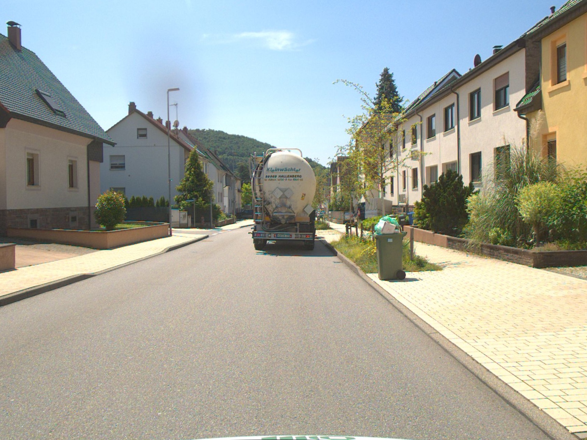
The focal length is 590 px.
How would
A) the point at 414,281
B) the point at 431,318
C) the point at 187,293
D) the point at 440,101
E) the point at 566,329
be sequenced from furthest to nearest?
the point at 440,101 > the point at 414,281 > the point at 187,293 > the point at 431,318 > the point at 566,329

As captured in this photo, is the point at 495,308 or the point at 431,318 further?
the point at 495,308

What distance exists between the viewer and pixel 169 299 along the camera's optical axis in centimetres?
1045

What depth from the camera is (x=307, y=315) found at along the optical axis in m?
9.04

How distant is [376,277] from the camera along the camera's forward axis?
14.1 m

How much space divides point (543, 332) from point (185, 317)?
16.0ft

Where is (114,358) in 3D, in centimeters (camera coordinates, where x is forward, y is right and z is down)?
(639, -194, 143)

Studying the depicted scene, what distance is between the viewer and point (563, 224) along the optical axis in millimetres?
14958

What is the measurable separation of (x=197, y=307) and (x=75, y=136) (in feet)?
69.6

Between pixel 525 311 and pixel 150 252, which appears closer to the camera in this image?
pixel 525 311

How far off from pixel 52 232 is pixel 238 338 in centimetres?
1715

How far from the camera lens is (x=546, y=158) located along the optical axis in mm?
20553

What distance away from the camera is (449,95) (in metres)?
31.7

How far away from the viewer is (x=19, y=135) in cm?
2317

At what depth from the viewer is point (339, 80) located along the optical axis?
17.6 metres

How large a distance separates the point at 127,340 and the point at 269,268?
9391 millimetres

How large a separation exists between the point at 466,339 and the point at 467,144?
75.0 ft

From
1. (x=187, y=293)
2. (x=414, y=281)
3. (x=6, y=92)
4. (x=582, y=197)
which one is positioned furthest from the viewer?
(x=6, y=92)

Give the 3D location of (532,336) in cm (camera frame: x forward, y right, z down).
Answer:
(717, 286, 133)

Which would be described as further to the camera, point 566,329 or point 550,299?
point 550,299

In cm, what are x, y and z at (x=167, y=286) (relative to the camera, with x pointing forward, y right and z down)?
(1220, -260, 132)

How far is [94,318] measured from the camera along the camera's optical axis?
868cm

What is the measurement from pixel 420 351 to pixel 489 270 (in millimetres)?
7931
